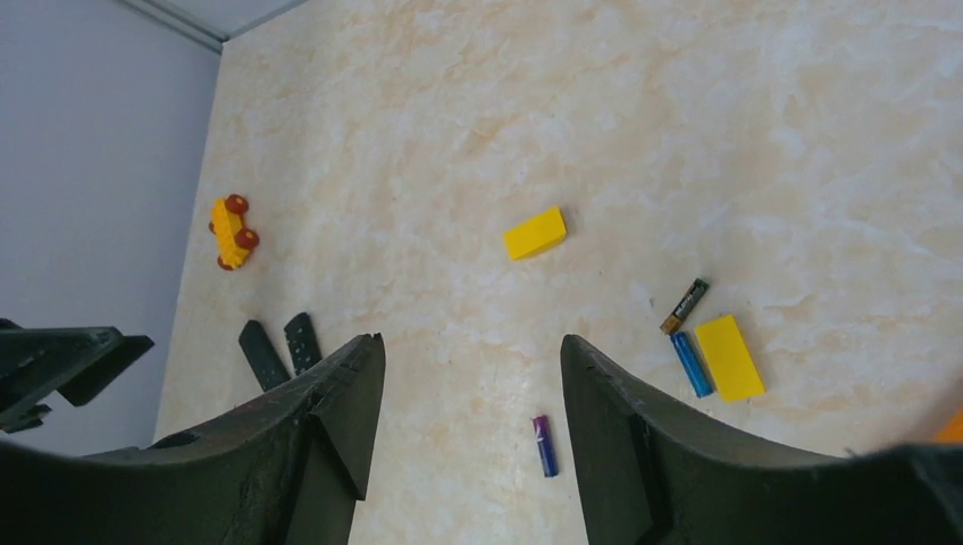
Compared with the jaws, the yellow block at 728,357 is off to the right.
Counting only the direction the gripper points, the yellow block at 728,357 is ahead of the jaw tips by 7.5 cm.
